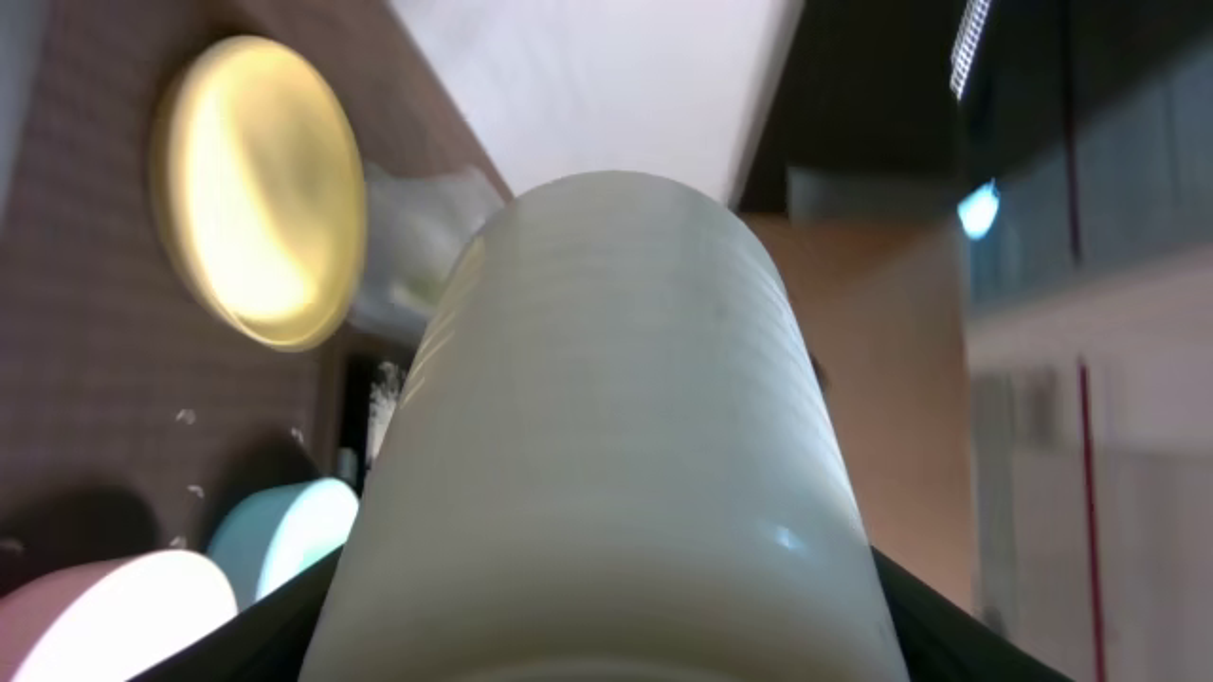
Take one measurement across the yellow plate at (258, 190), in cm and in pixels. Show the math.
Actual size ≈ 17.6 cm
Opposite edges: (258, 38), (258, 340)
Apparent size = 340 - 38 = 302 px
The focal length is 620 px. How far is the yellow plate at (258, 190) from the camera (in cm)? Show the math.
Depth = focal length * actual size / apparent size = 620 * 17.6 / 302 = 36.1 cm
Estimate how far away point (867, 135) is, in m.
0.91
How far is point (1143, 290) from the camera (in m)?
2.32
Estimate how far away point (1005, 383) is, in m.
3.10
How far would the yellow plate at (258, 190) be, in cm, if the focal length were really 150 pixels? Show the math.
Depth = focal length * actual size / apparent size = 150 * 17.6 / 302 = 8.7 cm
